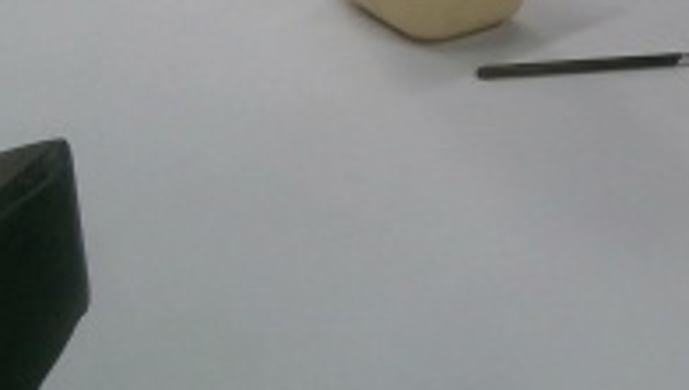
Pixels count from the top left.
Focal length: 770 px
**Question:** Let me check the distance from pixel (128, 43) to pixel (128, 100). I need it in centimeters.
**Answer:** 4.9 centimeters

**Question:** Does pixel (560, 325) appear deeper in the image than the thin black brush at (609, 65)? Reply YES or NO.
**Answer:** NO

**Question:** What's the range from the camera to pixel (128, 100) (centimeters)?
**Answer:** 31.4 centimeters

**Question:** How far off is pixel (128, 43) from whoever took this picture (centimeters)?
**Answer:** 35.1 centimeters

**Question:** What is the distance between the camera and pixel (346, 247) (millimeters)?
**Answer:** 255 millimeters

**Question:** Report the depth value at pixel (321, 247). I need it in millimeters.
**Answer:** 254 millimeters

